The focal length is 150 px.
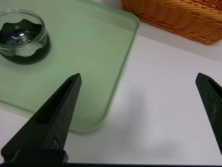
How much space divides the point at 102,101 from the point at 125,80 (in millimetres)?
56

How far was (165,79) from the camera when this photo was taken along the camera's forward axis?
268mm

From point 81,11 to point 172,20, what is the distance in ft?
0.64

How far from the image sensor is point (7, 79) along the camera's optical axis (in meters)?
0.24

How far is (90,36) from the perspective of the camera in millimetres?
301

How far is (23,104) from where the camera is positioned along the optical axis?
0.23 meters

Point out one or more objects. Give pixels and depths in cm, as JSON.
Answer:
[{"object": "orange-tan basket", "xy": [196, 20], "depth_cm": 27.1}, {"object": "green tray", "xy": [87, 58], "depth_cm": 27.5}, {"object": "cup", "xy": [16, 35], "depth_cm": 26.0}]

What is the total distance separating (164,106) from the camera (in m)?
0.24

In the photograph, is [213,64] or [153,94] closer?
[153,94]

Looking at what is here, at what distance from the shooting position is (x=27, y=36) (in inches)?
10.70

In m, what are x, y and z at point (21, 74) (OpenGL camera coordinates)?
(-0.141, 0.014, -0.250)

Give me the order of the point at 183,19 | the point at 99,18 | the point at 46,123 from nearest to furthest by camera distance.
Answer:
the point at 46,123, the point at 183,19, the point at 99,18

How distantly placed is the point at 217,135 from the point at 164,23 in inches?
11.60

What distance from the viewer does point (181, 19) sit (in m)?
0.29

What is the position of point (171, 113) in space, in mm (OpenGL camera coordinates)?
(99, -49, -236)

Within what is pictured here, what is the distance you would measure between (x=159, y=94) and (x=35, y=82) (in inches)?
7.90

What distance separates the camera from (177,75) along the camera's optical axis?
0.903 feet

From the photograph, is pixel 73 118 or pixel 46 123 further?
pixel 73 118
